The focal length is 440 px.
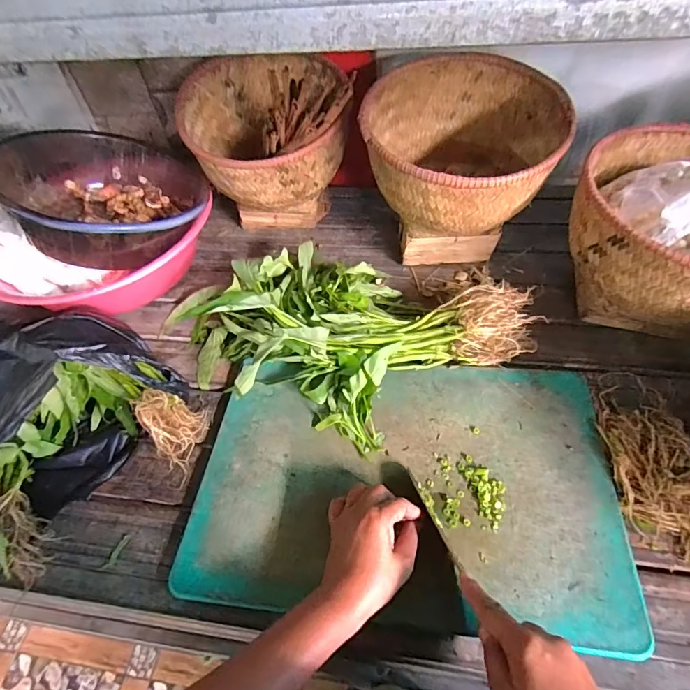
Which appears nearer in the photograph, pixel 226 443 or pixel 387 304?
pixel 226 443

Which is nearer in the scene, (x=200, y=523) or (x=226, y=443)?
(x=200, y=523)

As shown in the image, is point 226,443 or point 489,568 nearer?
point 489,568

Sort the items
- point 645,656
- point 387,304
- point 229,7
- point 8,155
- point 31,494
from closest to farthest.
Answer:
point 229,7, point 645,656, point 31,494, point 387,304, point 8,155

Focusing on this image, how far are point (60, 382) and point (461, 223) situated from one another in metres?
0.538

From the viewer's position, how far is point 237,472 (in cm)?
50.7

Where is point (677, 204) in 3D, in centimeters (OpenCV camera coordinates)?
(35.6, -15.1, 47.2)

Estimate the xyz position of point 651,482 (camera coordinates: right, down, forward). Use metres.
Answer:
(0.317, 0.143, 0.455)

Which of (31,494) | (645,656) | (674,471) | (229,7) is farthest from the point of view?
(31,494)

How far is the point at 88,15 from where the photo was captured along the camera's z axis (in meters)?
0.257

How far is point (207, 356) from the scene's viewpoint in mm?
638

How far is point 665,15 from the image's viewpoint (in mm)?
216

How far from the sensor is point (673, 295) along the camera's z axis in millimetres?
480

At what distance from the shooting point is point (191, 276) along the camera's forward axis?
2.447 ft

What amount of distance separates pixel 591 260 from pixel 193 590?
1.878ft

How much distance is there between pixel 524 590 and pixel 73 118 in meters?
1.238

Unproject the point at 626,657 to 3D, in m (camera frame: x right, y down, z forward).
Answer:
(0.243, 0.270, 0.380)

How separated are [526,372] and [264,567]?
38.6cm

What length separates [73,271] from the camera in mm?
679

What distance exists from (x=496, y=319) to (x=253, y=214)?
1.552 feet

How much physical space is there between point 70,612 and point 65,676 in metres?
0.292

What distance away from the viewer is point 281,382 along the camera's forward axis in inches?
22.95

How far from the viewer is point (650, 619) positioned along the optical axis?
1.309ft
